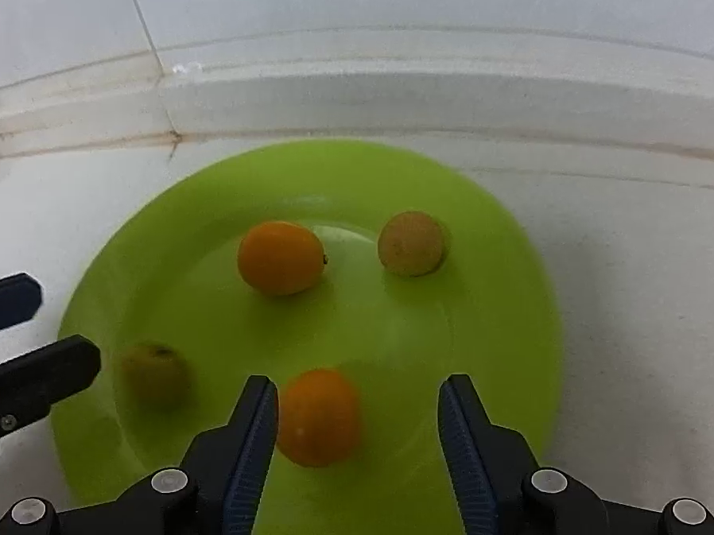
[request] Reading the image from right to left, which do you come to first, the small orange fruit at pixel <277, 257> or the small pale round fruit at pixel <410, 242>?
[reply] the small pale round fruit
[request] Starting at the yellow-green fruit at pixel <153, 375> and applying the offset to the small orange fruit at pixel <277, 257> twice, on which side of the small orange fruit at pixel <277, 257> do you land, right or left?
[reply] right
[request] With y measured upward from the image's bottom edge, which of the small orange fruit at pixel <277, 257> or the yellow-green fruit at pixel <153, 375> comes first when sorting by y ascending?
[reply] the yellow-green fruit
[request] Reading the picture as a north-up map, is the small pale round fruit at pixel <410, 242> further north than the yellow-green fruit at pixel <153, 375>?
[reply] yes
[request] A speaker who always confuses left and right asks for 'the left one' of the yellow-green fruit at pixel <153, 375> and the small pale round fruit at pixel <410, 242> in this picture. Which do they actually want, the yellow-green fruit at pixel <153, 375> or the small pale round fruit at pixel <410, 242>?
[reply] the small pale round fruit
